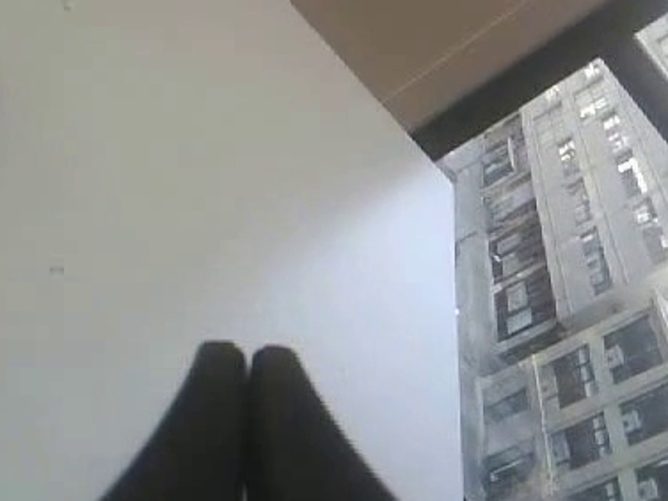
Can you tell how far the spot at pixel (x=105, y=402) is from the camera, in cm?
32.1cm.
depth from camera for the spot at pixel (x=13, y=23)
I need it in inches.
15.9in.
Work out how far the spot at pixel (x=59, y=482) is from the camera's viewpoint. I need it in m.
0.287m.
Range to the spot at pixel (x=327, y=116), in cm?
62.6cm.
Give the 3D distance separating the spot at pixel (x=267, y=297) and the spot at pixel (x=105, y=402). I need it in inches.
5.2in.
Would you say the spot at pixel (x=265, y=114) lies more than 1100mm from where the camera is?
Nope.
